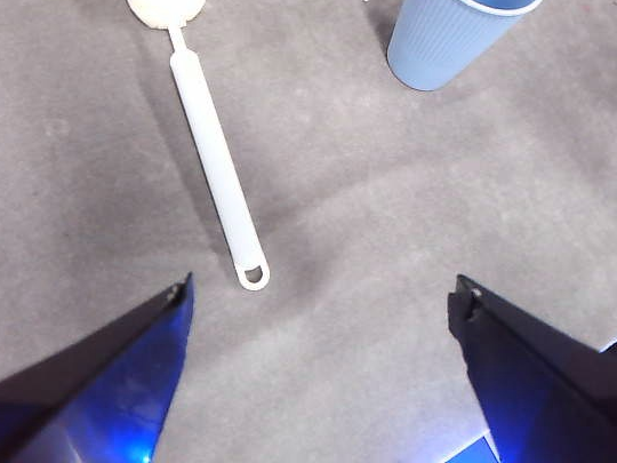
**In which direction and by how much should the end effector translate sideways to align with the brush handle seen at (x=248, y=256)? Answer in cm. Return JSON. Count right as positive.**
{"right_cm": -4.7}

**How far does the hand need to go straight ahead to be even with the brush handle seen at (x=248, y=256)? Answer in cm. Return JSON.**
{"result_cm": 17.0}

